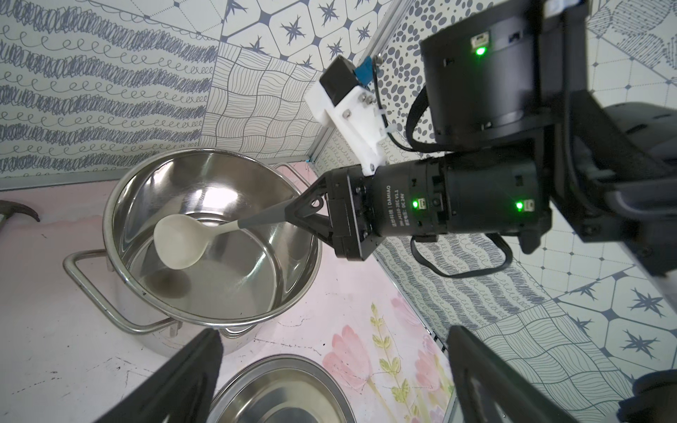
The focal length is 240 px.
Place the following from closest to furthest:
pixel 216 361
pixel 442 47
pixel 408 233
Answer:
1. pixel 216 361
2. pixel 442 47
3. pixel 408 233

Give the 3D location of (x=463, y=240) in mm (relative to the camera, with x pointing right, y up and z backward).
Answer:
(330, -83, -603)

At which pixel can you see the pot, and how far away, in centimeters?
(220, 182), 42.7 centimeters

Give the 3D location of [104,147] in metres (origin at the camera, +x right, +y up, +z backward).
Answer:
(-0.410, 0.098, -0.421)

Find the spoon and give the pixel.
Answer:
[220, 229]

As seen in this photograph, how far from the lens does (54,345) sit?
0.931ft

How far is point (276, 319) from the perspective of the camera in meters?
0.439

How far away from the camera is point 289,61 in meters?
0.530

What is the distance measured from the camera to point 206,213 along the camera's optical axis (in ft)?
1.537

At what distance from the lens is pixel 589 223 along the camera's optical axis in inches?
4.81

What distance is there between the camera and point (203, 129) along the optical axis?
1.706 ft

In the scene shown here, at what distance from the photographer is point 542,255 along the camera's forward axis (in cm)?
50.4

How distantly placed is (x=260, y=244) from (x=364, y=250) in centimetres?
38.3

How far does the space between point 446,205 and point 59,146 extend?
1.867 ft

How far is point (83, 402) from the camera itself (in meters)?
0.270

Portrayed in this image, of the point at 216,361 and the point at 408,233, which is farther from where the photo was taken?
the point at 408,233

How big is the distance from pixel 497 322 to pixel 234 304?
2.015 feet

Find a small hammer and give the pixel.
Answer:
(14, 207)

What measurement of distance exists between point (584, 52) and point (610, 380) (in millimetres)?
685

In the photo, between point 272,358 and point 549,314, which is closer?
point 272,358
